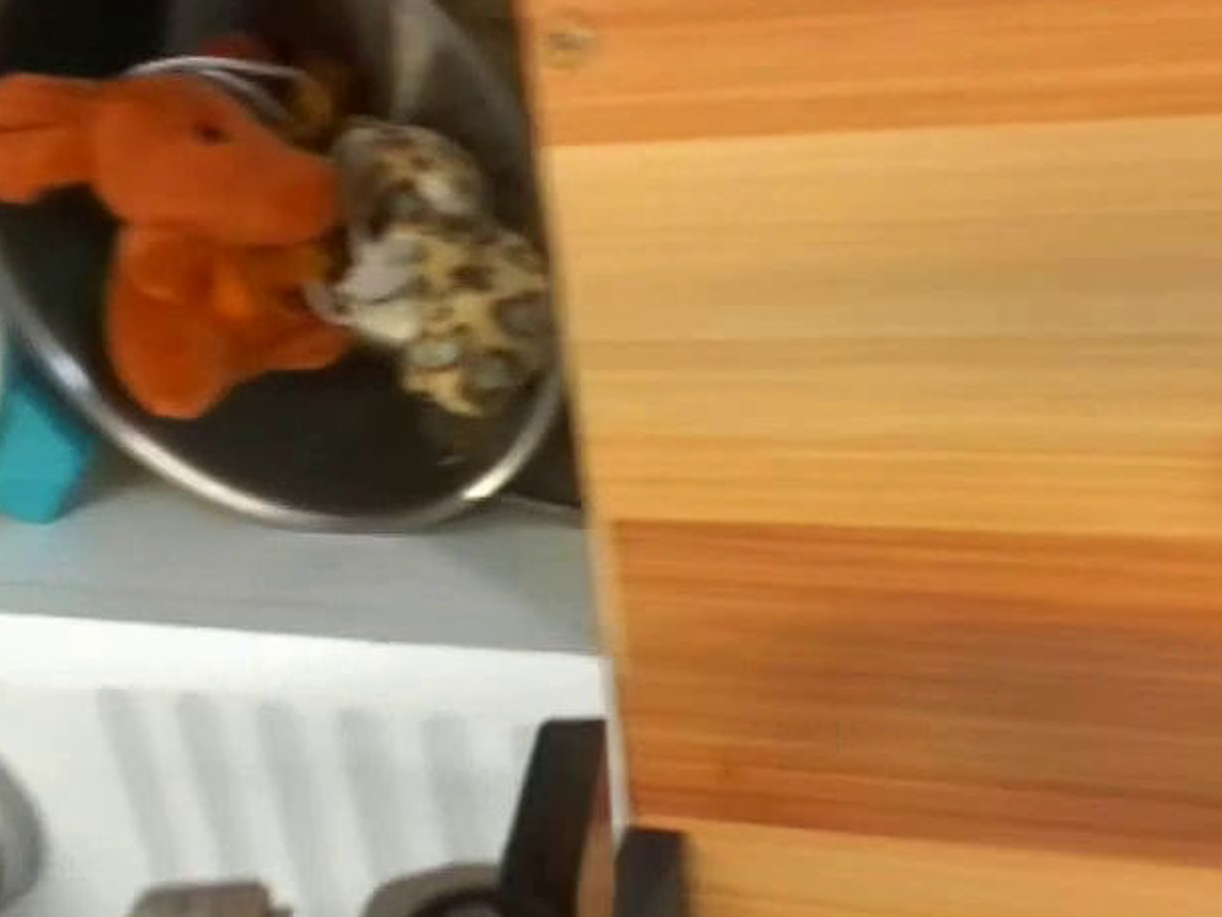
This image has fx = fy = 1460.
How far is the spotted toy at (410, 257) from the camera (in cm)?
28.6
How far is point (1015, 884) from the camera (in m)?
0.252
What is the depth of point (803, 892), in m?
0.266
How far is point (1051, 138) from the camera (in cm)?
19.4
